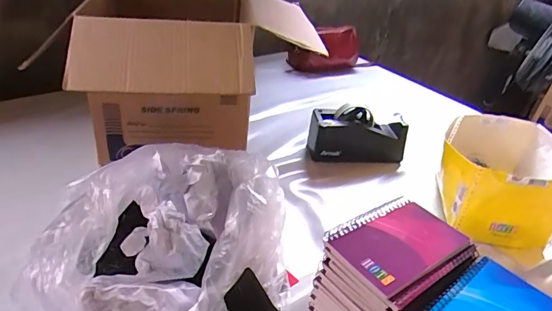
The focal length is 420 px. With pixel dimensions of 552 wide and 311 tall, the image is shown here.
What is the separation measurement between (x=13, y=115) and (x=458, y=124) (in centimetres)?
94.1

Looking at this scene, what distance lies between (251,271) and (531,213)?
0.462m

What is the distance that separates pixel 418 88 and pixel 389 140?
0.455 m

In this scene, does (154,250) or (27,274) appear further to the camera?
(154,250)

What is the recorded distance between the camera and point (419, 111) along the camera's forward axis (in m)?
1.232

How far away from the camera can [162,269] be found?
526mm

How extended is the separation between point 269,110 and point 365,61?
1.506 feet

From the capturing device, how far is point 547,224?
691 mm

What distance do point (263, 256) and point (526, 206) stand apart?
433 mm

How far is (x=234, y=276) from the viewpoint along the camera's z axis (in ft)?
1.743

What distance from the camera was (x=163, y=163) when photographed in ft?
1.981

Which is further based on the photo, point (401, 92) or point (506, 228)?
point (401, 92)

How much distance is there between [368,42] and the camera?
1759 mm

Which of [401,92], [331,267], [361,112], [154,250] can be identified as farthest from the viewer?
[401,92]

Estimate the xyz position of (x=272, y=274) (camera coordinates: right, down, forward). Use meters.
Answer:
(-0.005, 0.162, 0.575)

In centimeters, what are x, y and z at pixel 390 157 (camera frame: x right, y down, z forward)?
(24.3, 0.4, 90.1)

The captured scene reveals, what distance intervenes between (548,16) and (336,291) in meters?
1.448

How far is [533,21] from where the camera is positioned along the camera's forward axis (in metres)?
1.458

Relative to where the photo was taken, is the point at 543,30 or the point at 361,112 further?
the point at 543,30

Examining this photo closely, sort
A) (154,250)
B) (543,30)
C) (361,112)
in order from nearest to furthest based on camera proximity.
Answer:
(154,250), (361,112), (543,30)

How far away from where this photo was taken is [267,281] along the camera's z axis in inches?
22.21

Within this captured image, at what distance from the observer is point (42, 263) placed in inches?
17.83

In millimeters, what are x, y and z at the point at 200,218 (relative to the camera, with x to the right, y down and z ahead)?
(-103, 85, 568)
